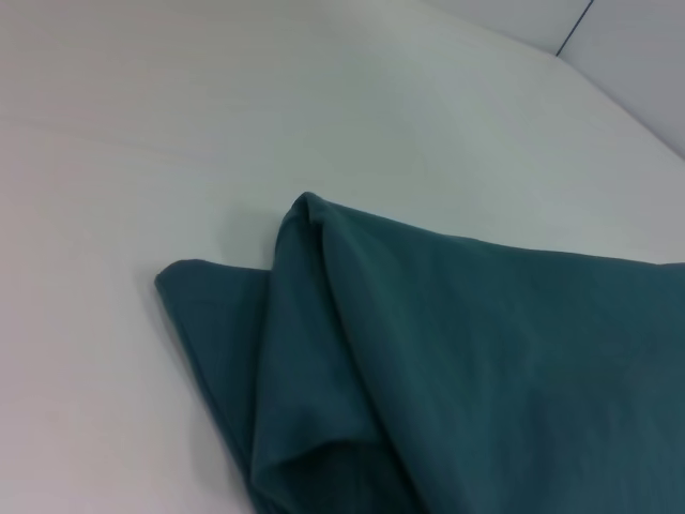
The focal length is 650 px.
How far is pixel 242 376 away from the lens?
26.6 cm

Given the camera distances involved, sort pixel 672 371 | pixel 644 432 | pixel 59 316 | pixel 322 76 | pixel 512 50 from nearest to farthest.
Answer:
pixel 59 316 → pixel 644 432 → pixel 672 371 → pixel 322 76 → pixel 512 50

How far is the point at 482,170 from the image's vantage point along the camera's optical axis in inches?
22.59

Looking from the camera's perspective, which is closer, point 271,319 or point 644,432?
point 271,319

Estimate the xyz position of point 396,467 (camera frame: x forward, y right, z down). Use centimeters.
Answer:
(25.9, 2.4, 8.1)

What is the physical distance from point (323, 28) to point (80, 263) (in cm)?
50.0

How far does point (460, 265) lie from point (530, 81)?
614mm

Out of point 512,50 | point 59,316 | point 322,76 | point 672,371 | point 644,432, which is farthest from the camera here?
point 512,50

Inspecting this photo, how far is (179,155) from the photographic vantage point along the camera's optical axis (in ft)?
1.235

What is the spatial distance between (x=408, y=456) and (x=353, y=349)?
5.4cm

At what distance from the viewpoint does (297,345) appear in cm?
28.5

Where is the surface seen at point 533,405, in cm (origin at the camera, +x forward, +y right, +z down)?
(33.6, 10.1, 7.4)

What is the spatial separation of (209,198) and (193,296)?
0.085m

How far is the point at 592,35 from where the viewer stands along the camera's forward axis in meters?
1.159

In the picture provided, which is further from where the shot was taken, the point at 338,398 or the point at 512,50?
the point at 512,50

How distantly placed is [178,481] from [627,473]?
22.6 centimetres

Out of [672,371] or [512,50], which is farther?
[512,50]

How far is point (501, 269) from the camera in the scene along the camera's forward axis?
439 millimetres

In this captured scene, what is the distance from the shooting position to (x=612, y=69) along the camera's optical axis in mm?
1120

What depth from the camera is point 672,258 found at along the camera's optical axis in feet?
2.027

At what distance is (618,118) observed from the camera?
1020mm

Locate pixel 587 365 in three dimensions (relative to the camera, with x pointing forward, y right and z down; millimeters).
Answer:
(389, 149, 62)

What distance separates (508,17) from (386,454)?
1017mm
